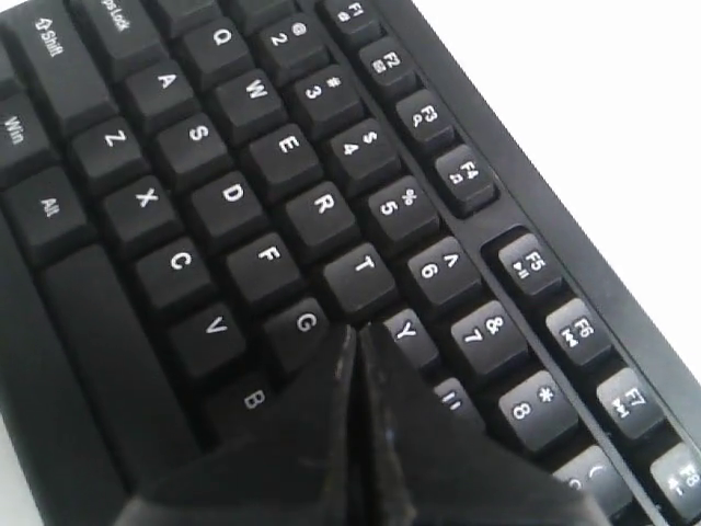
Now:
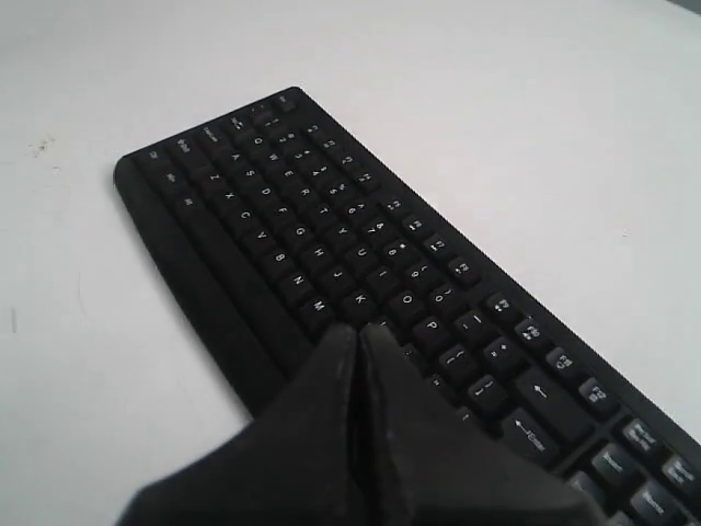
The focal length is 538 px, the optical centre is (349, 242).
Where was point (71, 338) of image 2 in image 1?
out of view
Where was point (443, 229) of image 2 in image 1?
[636, 340]
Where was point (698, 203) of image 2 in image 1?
out of view
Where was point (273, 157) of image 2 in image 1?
[254, 89]
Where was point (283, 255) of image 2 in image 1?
[262, 390]
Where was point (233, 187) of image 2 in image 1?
[159, 170]
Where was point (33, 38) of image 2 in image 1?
out of view
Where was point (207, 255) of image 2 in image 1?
[87, 368]
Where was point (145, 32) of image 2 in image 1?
out of view
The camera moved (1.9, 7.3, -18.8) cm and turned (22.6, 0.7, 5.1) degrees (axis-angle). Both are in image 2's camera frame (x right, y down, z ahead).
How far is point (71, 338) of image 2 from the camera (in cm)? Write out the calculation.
Match in image 1: out of view, so can't triangulate
Depth ≈ 27.6 cm
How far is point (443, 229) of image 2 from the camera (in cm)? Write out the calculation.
Match in image 1: (636, 340)
Lens distortion: small
Without the rotation = (636, 340) rotated by (-22.6, -0.7, -5.1) degrees = (691, 556)
Disparity in y = 556 − 229 = 327 px
Pixels from centre = 556 − 242 = 314 px
Depth = (focal length × move down − pixels from centre × move ahead) / disparity = (538 × 7.3 − 314 × (-18.8)) / 327 = (3927.4 − (-5903.2)) / 327 = 9830.6 / 327 = 30.1 cm
